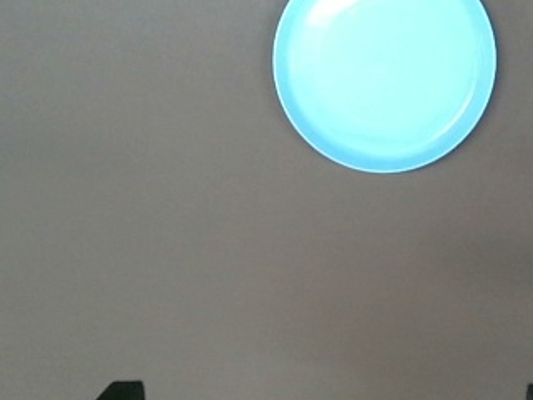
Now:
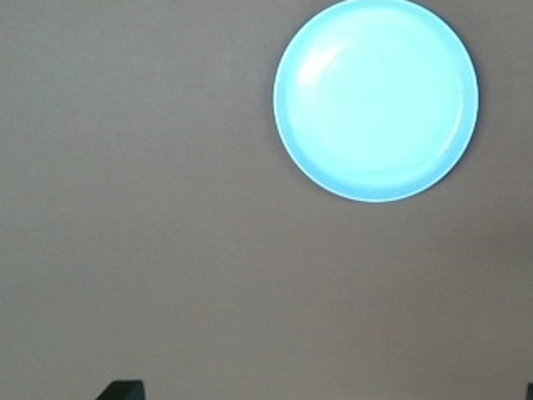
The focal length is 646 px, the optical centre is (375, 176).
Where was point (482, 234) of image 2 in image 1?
[456, 231]
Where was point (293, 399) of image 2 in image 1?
[219, 346]
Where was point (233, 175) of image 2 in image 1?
[214, 100]
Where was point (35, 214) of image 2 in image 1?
out of view
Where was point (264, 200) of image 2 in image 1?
[240, 135]
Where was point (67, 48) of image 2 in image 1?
out of view
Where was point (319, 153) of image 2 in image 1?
[310, 102]
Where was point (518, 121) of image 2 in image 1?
[526, 125]
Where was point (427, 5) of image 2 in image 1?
out of view
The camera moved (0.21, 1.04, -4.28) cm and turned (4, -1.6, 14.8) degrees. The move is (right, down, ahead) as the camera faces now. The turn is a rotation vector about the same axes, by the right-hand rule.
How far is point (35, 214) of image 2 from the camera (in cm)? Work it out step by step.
Match in image 1: out of view, so can't triangulate
Depth by eye ≈ 63.5 cm
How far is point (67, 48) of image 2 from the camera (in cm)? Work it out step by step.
Match in image 1: out of view, so can't triangulate
Depth by eye ≈ 61.1 cm
